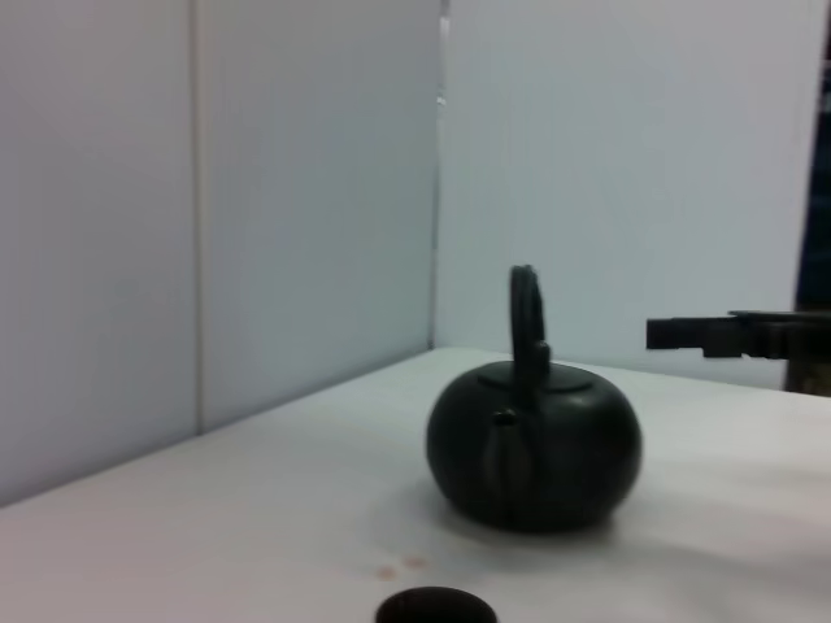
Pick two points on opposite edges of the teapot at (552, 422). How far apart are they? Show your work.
True span ≈ 11.4 cm
Edges: (466, 373), (638, 472)
Apparent span = sqrt((638 - 466)^2 + (472 - 373)^2) = 198 px
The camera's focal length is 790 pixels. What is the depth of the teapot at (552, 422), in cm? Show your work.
Depth = focal length * true span / apparent span = 790 * 11.4 / 198 = 45.5 cm
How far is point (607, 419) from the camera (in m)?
0.45
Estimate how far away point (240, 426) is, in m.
0.67
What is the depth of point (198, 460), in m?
0.59
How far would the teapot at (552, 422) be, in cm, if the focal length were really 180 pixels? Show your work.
Depth = focal length * true span / apparent span = 180 * 11.4 / 198 = 10.4 cm
